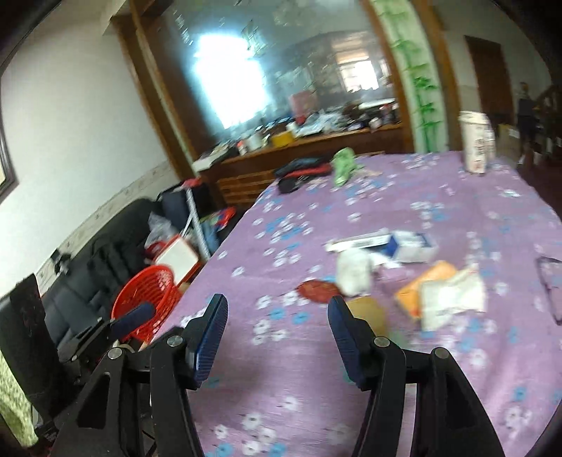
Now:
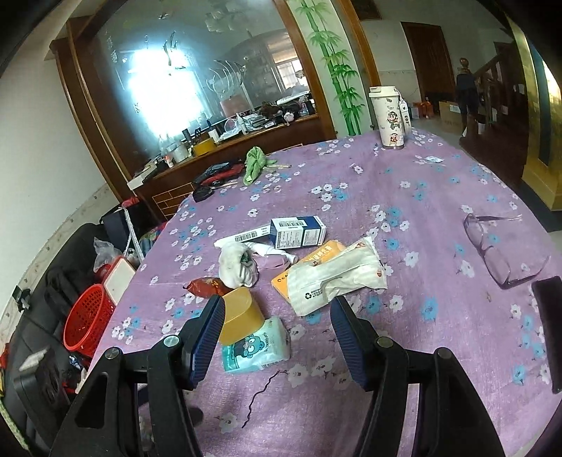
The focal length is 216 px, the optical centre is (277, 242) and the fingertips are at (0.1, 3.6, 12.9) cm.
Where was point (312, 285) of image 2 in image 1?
[444, 304]
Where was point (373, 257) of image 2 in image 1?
[481, 283]
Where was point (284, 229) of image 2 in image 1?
[404, 244]
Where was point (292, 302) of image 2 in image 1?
[422, 317]
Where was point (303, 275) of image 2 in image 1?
[438, 293]
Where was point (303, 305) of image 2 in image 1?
[432, 321]
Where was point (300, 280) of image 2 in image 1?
[435, 298]
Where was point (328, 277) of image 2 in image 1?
[457, 298]
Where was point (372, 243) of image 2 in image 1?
[478, 270]
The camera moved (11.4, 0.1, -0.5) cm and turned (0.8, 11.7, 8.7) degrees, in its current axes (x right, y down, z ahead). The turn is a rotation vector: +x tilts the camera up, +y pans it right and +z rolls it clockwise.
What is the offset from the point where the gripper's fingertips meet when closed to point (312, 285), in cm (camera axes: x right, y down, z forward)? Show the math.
In image 1: (444, 304)
Lens distortion: too large to triangulate
Depth by eye ≈ 20.7 cm
Right of the camera = (x - centre x) * depth / focal length = (312 - 277) * 20.7 / 216 = 3.4 cm
Down from the camera = (y - centre y) * depth / focal length = (285 - 242) * 20.7 / 216 = 4.1 cm
From the fingertips = (right, down, depth) - fingertips = (3.4, 4.1, 20.7) - (0.1, 3.6, 12.9) = (3.3, 0.5, 7.8) cm
Would the fingertips close on that exact spot? no
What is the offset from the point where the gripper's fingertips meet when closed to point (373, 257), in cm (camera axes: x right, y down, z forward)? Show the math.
In image 1: (481, 283)
Lens distortion: too large to triangulate
Depth by eye ≈ 23.4 cm
Right of the camera ≈ 11.3 cm
Down from the camera ≈ 1.8 cm
From the fingertips = (right, down, depth) - fingertips = (11.3, 1.8, 23.4) - (0.1, 3.6, 12.9) = (11.2, -1.8, 10.5) cm
Would the fingertips close on that exact spot? no
